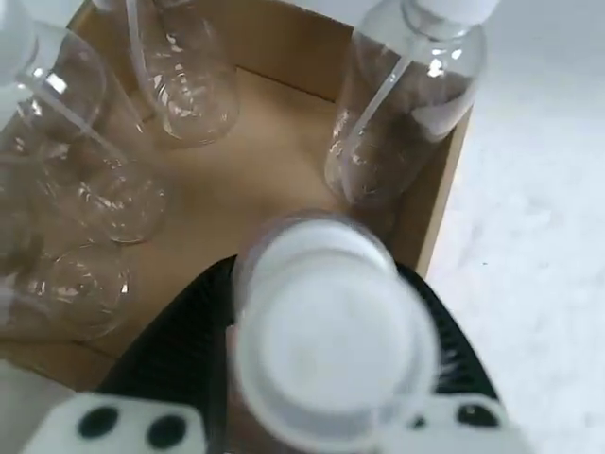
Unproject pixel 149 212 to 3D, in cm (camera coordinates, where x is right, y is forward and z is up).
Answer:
(-7.2, 19.3, 0.7)

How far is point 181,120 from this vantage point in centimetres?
20.1

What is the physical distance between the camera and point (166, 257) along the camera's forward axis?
0.634 feet

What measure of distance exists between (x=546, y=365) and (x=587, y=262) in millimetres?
56

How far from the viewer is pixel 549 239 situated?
8.29 inches

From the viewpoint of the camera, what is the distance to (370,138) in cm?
15.6

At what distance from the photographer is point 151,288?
0.620 ft

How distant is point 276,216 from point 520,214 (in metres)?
0.12

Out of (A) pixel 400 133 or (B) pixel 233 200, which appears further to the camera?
(B) pixel 233 200

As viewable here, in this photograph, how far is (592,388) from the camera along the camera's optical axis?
189 millimetres

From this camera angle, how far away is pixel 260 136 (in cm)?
21.6

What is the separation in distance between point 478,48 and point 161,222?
0.484 ft

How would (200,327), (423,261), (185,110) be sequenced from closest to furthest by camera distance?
(200,327)
(423,261)
(185,110)

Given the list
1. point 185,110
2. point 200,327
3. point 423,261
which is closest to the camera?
point 200,327

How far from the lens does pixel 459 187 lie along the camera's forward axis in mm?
216

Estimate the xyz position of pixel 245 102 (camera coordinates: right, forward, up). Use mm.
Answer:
(-34, 221, 64)

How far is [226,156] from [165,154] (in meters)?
0.03

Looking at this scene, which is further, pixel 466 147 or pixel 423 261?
pixel 466 147

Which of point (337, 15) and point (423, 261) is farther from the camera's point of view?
point (337, 15)

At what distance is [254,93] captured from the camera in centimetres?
22.3

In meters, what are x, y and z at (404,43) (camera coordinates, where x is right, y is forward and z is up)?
(0.026, 0.121, 0.052)

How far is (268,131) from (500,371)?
156 mm

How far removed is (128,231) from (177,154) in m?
0.05
